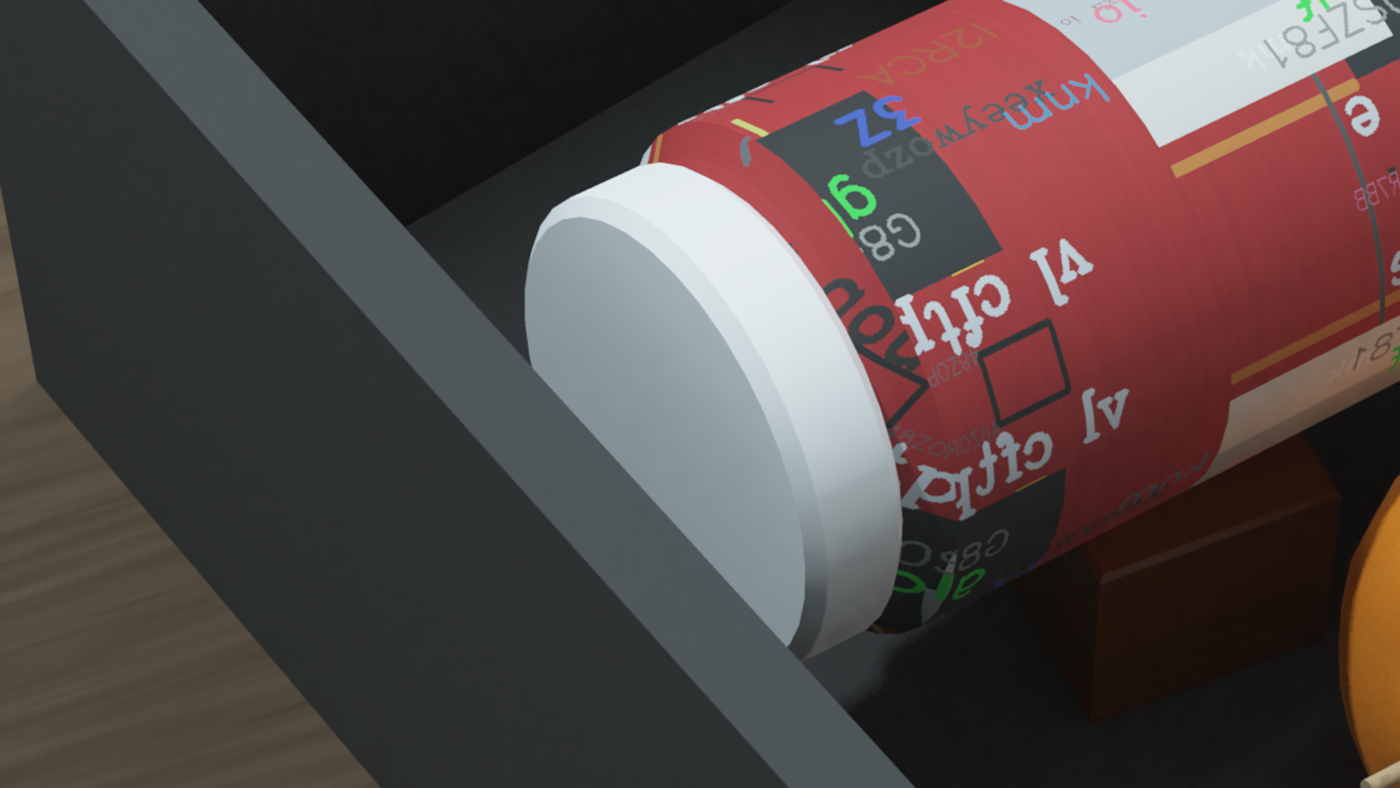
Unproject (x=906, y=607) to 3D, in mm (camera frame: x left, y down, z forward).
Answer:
(-26, 27, 733)

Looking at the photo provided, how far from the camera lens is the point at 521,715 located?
734 mm

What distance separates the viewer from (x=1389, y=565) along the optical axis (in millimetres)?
747

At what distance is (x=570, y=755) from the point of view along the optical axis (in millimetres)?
725

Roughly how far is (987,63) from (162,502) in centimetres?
15.8

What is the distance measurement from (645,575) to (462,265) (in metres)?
0.182

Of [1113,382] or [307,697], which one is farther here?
[307,697]

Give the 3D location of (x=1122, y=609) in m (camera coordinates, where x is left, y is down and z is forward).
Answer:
(-0.057, 0.029, 0.785)

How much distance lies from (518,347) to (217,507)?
6.4 centimetres

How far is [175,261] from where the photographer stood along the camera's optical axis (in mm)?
759

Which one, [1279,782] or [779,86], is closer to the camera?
[779,86]

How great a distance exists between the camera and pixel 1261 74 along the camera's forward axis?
73.6 centimetres

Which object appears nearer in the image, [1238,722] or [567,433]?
[567,433]

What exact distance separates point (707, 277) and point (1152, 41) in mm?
71

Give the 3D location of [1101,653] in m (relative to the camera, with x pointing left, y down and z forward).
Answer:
(-0.055, 0.036, 0.791)

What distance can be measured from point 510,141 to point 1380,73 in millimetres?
168

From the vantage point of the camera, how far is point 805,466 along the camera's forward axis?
2.313ft

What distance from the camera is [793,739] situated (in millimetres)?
667

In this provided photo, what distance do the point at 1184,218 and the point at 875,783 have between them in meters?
0.101

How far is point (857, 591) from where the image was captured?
2.358 ft

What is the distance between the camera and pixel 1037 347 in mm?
716
